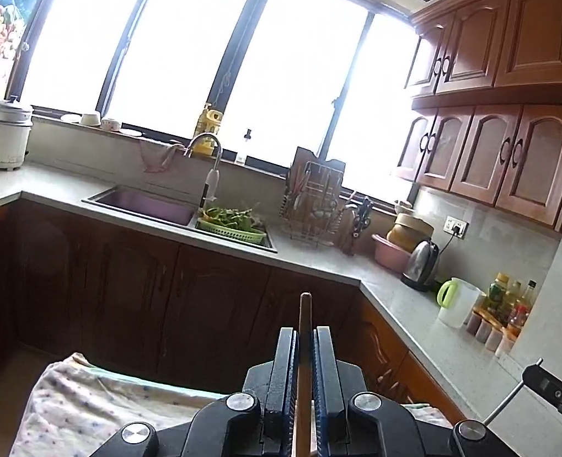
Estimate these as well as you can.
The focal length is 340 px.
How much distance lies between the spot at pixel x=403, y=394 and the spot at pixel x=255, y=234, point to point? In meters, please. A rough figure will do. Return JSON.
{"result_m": 0.83}

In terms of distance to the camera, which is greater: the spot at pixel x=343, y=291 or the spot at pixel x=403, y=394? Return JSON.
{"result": "spot at pixel x=343, y=291"}

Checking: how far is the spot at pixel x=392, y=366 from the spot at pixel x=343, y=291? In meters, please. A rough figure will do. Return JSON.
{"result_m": 0.42}

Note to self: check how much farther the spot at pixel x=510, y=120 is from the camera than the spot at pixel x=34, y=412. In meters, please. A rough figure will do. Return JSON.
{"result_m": 0.69}

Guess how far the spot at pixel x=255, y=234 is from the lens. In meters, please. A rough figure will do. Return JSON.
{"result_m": 1.38}

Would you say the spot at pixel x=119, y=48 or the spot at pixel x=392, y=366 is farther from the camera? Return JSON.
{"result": "spot at pixel x=119, y=48"}

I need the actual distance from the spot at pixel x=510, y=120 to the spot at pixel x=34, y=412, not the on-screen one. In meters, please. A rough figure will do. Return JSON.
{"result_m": 1.56}

